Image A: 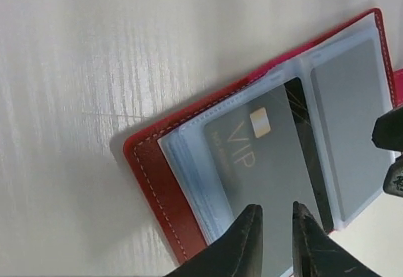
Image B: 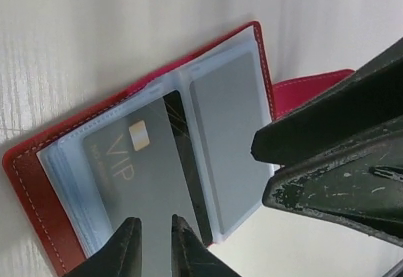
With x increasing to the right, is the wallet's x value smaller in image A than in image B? no
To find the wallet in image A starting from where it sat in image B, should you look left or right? right
